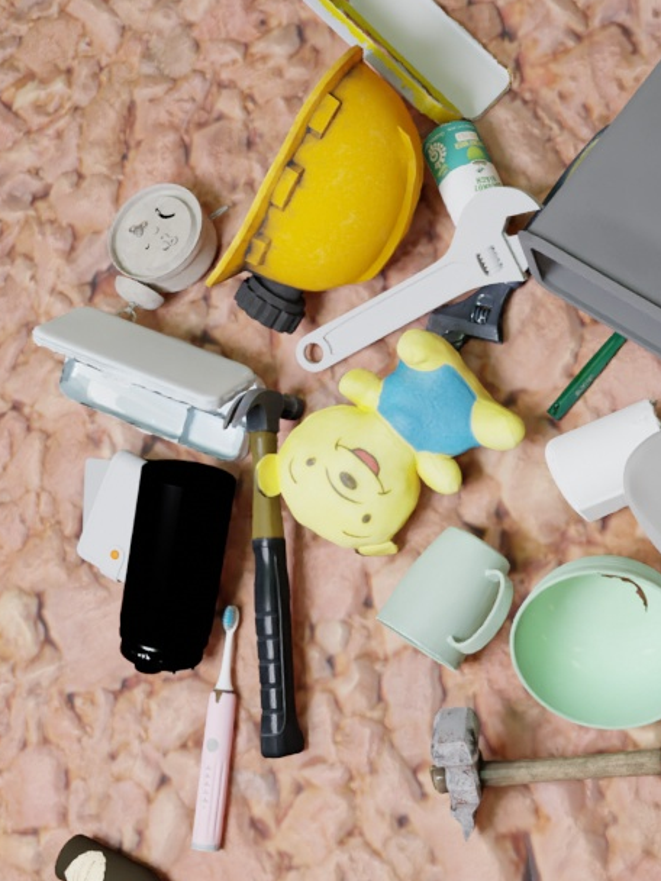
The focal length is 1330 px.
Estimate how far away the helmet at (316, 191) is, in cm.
120.7
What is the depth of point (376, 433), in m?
1.138
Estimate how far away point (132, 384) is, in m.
1.188
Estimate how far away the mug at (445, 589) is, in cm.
112.6
